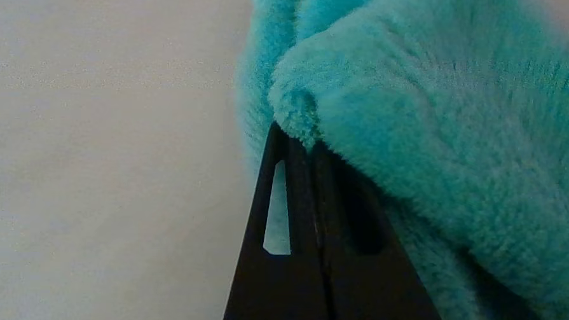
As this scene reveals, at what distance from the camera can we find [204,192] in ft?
0.47

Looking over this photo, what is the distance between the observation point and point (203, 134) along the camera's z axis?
0.15 metres

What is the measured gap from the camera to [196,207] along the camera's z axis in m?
0.14

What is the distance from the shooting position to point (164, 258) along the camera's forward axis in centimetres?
13.8

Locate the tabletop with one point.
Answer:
(25, 139)

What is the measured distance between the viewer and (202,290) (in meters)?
0.14

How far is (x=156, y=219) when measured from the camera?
5.55 inches

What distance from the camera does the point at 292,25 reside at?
0.15 meters

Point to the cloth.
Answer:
[438, 158]
